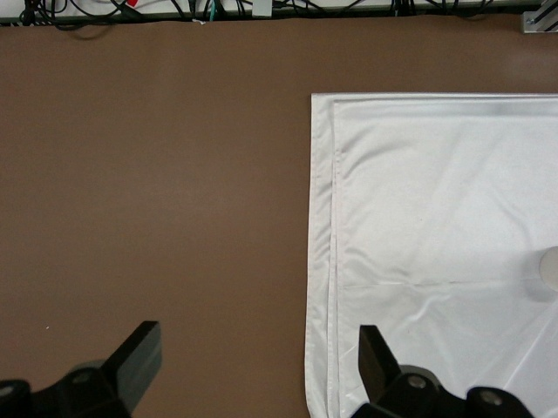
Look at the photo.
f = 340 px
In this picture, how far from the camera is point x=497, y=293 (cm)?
63.2
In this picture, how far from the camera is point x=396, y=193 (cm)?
64.5
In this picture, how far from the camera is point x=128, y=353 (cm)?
12.1
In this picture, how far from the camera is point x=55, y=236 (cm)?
67.4
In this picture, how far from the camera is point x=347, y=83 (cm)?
65.7
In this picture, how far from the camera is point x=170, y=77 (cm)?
67.4
